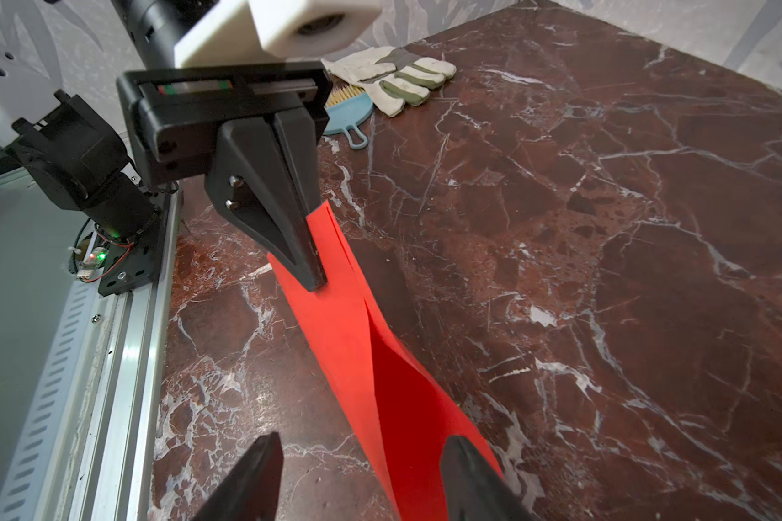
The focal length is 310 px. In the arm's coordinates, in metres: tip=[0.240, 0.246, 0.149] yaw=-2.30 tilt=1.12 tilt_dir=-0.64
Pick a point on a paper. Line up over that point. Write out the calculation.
Paper: at (383, 415)
Where the gripper would land: (384, 471)
Offset right in the image ~ 0.002 m
Offset up in the image ~ 0.018 m
Image right, in the arm's axes = (cos(yaw), sin(yaw)) = (cos(-2.30), sin(-2.30)) = (-0.666, -0.746)
Image up, in the arm's axes = (-sin(yaw), cos(yaw)) = (0.746, -0.666)
Move = offset right * image right + offset up * image up = 0.002 * (-0.666, -0.746) + 0.018 * (0.746, -0.666) = (0.012, -0.013) m
Target = tip + move = (0.240, 0.246) + (0.012, -0.013) = (0.252, 0.233) m
Length of the move = sqrt(0.012**2 + (-0.013)**2) = 0.018 m
Already lined up (within 0.02 m)? 0.018 < 0.02, so yes
